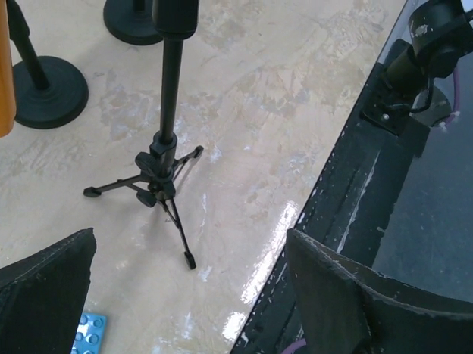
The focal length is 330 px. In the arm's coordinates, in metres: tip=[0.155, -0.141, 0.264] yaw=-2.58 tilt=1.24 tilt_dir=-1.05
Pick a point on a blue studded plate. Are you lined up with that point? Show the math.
Blue studded plate: pixel (87, 343)
Spot straight below the gripper: (169, 288)
Offset right in the picture ≈ -0.083 m
Offset up in the picture ≈ -0.058 m
Picture right, in the arm's axes = (cos(yaw), sin(yaw)) = (cos(-2.58), sin(-2.58)) = (-0.846, -0.533)
Picture up, in the arm's axes = (-sin(yaw), cos(yaw)) = (0.533, -0.846)
Move = offset right × picture right + offset up × picture up = -0.083 × (-0.846, -0.533) + (-0.058) × (0.533, -0.846) = (0.039, 0.093) m
Goal = tip + move = (0.155, -0.141) + (0.039, 0.093) = (0.194, -0.048) m
Length of the move = √(0.039² + 0.093²) = 0.101 m
Lined up (within 0.02 m)? 0.101 ≥ 0.02, so no
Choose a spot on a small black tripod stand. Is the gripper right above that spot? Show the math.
Small black tripod stand: pixel (158, 164)
Spot straight below the gripper: (169, 288)
Offset right in the picture ≈ -0.019 m
Offset up in the picture ≈ 0.086 m
Picture right, in the arm's axes = (cos(yaw), sin(yaw)) = (cos(-2.58), sin(-2.58)) = (-0.846, -0.533)
Picture up, in the arm's axes = (-sin(yaw), cos(yaw)) = (0.533, -0.846)
Move = offset right × picture right + offset up × picture up = -0.019 × (-0.846, -0.533) + 0.086 × (0.533, -0.846) = (0.062, -0.063) m
Goal = tip + move = (0.155, -0.141) + (0.062, -0.063) = (0.217, -0.204) m
Length of the move = √(0.062² + (-0.063)²) = 0.088 m
Lined up (within 0.02 m)? 0.088 ≥ 0.02, so no
